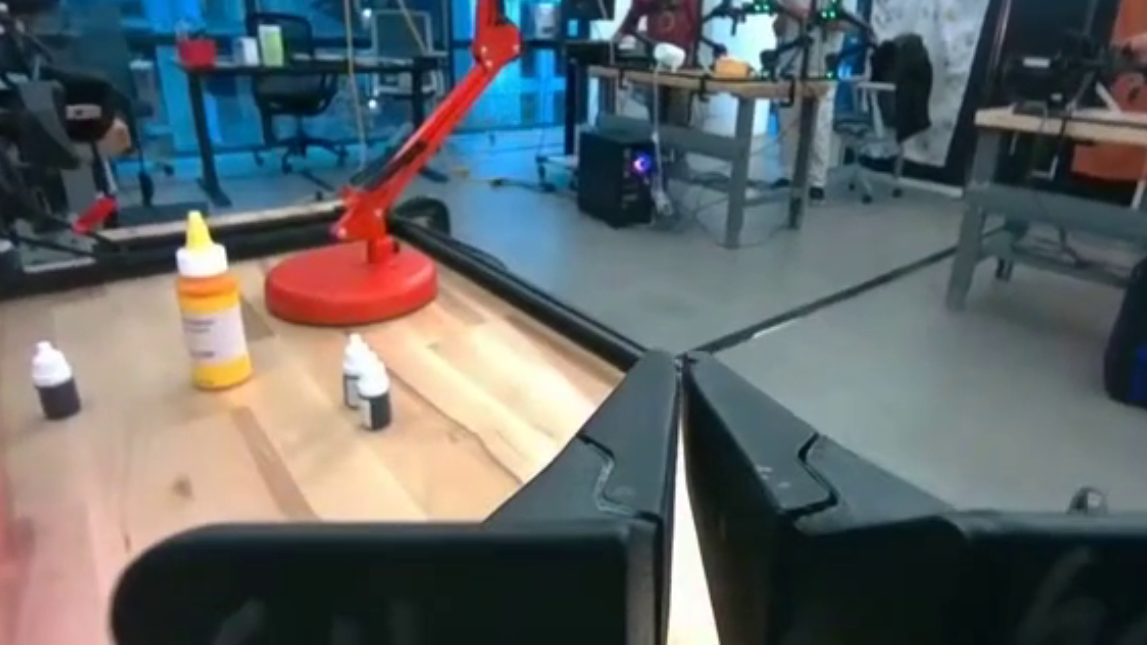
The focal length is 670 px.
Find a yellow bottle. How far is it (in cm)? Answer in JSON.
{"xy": [207, 280], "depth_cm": 42.9}
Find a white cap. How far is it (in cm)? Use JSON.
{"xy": [52, 372], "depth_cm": 40.1}
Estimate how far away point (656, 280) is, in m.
2.701
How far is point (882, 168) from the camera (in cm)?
426.0
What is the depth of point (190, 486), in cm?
35.9
